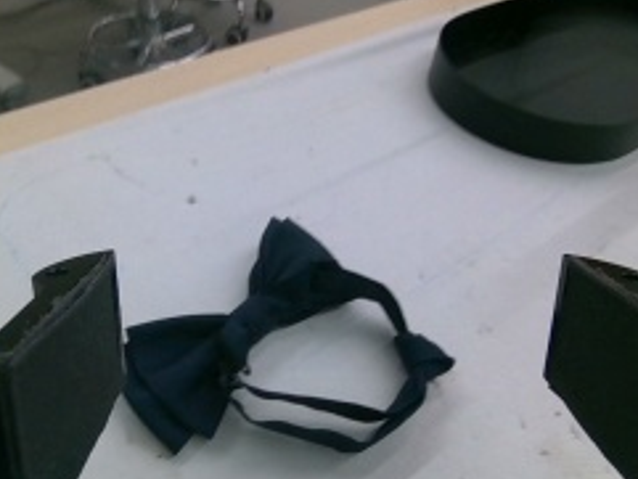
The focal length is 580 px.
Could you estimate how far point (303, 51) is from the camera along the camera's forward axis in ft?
1.57

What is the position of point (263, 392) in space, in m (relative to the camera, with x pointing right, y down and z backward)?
(-0.021, 0.058, -0.214)

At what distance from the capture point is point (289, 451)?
0.21 meters

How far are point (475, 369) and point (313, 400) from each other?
0.264 ft

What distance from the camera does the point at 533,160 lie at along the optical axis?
0.37 m

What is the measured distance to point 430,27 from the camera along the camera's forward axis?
0.49 metres

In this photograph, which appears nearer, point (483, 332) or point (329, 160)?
point (483, 332)

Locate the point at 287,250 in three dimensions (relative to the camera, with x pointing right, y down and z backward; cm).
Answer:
(-1.5, 0.5, -25.8)

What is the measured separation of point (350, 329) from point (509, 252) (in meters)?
0.10

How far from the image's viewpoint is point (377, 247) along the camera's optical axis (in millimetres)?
297

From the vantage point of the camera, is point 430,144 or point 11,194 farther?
point 430,144

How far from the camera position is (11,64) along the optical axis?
1.55m

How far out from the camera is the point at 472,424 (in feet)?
0.76

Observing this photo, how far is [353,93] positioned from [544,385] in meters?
0.23

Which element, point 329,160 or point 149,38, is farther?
point 149,38

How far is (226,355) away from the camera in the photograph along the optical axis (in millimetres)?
218

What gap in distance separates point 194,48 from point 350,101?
1296 mm

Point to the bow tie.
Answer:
[271, 337]
